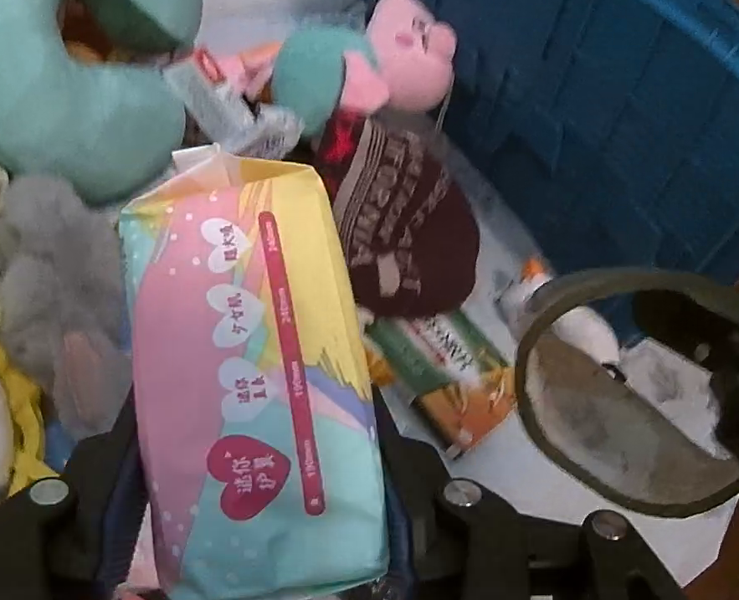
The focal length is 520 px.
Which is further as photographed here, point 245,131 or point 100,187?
point 245,131

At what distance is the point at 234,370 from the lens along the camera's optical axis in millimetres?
89

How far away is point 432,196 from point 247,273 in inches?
13.99

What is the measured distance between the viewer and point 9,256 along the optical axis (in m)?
0.269

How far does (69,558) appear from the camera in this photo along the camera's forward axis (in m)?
0.060

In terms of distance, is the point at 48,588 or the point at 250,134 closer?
the point at 48,588

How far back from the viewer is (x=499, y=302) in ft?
1.487

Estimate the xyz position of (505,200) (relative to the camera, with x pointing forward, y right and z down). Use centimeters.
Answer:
(52.8, 14.7, -10.2)

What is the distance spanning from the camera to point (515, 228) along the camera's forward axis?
518 millimetres

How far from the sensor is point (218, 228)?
9.4cm

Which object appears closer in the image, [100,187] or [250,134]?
[100,187]

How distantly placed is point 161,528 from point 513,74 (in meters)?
0.434

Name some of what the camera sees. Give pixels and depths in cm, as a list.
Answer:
- pastel packet [253, 367]: 8.9 cm

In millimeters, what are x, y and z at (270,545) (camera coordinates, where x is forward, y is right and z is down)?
(83, -16, 44)

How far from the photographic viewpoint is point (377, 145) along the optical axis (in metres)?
0.401

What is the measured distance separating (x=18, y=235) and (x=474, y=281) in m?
0.353

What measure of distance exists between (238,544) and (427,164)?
0.386m

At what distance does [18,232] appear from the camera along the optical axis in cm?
27.0
